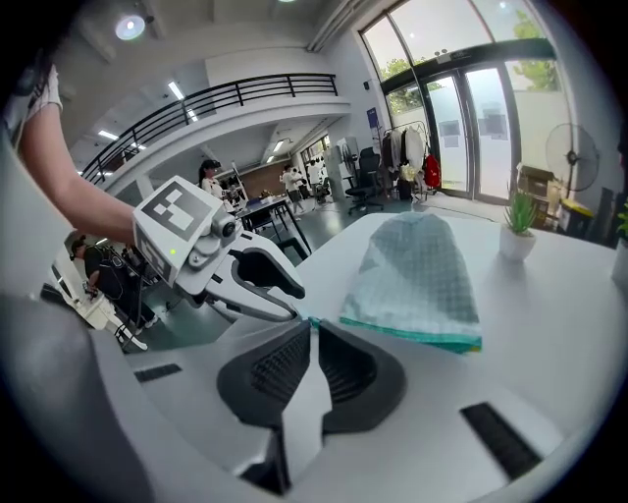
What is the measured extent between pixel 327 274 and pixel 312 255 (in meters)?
0.074

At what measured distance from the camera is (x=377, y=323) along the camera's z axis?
12.5 centimetres

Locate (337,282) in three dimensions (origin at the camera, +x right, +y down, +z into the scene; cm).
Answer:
(3.5, 5.4, 22.1)

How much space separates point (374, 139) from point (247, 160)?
4.180m

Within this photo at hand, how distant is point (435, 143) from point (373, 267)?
140.01 inches

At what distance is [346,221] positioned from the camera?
8.450ft

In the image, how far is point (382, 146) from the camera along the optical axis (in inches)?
103.12

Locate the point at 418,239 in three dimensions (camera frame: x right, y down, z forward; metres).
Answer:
(0.143, -0.011, 0.178)

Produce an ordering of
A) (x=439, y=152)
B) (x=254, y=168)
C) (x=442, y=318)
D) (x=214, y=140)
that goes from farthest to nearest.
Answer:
(x=254, y=168) → (x=214, y=140) → (x=439, y=152) → (x=442, y=318)

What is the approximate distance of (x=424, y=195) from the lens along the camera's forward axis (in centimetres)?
241.9

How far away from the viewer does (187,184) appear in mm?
125

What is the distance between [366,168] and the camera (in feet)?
8.062

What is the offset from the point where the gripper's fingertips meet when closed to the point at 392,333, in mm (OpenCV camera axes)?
(77, 24, 6)

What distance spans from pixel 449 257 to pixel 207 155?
15.910ft

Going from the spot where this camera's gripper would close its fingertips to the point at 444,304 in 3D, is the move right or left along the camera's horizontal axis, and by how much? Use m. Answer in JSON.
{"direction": "right", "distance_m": 0.141}

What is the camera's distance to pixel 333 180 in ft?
14.178

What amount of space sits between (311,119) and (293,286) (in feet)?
15.456

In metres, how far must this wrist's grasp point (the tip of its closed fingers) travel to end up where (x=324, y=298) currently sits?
0.098

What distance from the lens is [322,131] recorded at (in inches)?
164.48

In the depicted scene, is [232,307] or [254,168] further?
[254,168]

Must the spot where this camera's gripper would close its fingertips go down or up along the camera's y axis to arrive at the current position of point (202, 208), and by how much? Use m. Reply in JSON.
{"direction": "up", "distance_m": 0.093}

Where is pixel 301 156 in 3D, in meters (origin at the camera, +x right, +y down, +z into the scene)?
(-0.453, -3.295, 4.885)

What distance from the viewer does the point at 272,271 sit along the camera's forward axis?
0.187 m

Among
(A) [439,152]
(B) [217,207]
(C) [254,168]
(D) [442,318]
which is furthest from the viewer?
(C) [254,168]

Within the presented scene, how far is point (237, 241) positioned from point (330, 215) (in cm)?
308.7

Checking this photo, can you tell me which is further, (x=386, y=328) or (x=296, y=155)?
(x=296, y=155)
